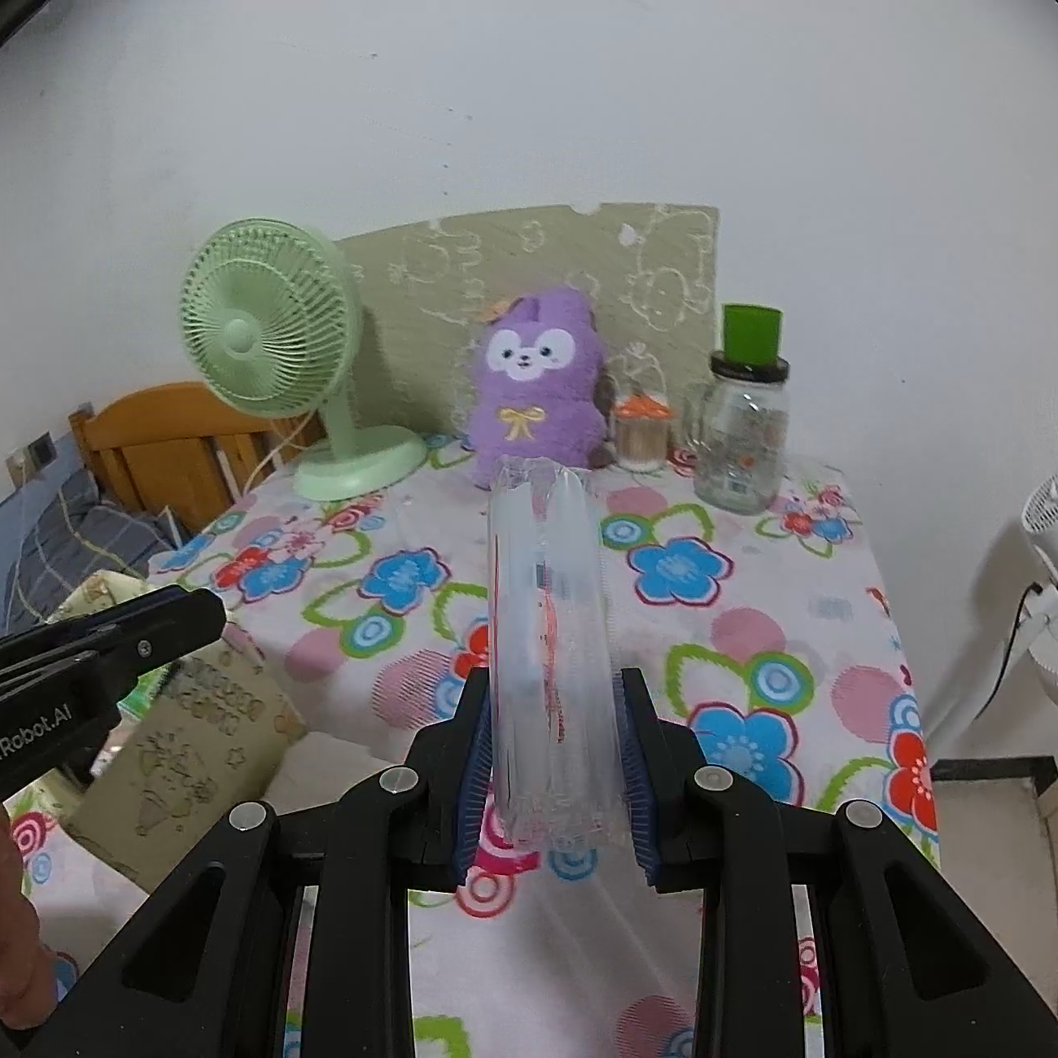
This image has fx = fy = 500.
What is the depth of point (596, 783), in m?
0.095
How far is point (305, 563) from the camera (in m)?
0.425
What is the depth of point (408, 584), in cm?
39.0
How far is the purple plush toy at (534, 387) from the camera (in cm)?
50.4
